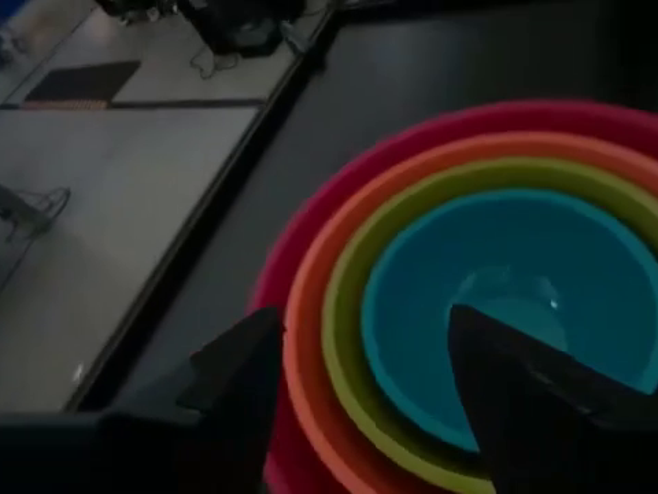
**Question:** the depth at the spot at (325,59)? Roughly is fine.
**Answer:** 58 cm.

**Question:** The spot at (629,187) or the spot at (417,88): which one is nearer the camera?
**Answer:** The spot at (629,187).

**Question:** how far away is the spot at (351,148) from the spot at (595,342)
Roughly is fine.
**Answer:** 30 cm.

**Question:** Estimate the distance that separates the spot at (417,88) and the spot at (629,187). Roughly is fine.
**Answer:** 29 cm.

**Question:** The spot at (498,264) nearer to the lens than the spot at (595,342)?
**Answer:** Nope.

